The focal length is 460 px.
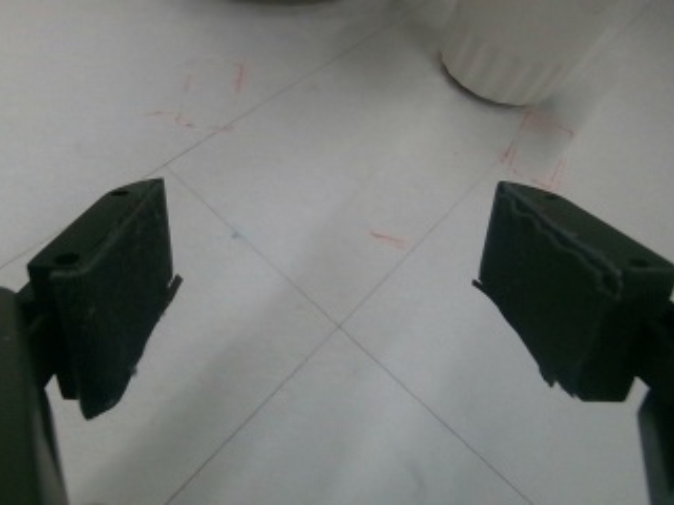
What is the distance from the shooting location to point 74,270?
0.230 feet

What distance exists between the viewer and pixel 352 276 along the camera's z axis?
0.167m

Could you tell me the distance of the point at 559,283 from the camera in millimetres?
84

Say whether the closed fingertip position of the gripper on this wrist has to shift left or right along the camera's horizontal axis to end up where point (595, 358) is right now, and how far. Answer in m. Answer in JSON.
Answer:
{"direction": "right", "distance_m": 0.047}

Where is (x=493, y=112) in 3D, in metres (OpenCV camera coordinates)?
(0.075, -0.068, 0.228)

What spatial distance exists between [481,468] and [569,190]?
5.11 inches

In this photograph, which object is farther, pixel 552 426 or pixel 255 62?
pixel 255 62

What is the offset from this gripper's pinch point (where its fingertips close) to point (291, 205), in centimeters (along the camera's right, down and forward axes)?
(-1.3, -1.4, 7.0)

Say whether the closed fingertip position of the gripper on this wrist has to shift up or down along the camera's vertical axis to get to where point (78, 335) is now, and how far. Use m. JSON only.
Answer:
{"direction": "down", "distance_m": 0.019}

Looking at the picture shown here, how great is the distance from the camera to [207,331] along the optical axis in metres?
0.146

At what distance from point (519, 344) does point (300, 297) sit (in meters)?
0.079

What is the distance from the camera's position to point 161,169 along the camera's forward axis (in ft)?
0.569

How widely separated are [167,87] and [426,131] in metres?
0.118

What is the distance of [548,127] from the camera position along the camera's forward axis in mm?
229

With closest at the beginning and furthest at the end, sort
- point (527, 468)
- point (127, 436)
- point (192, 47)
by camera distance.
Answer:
point (127, 436) → point (527, 468) → point (192, 47)

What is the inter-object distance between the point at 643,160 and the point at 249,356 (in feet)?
0.681

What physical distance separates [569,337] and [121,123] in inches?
6.93

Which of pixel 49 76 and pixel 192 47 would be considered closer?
pixel 49 76

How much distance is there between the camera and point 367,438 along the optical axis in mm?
139

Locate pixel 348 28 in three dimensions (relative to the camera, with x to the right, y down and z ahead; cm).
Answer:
(0.5, -11.7, 24.0)

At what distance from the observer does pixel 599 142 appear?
0.754ft

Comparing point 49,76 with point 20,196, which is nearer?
point 20,196

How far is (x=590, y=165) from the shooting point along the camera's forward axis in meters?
0.221

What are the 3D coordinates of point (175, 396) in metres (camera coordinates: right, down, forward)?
(-0.049, 0.043, 0.133)

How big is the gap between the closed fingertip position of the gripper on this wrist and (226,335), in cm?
5.9

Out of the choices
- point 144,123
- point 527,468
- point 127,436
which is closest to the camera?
point 127,436

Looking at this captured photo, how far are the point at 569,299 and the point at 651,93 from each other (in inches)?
9.35
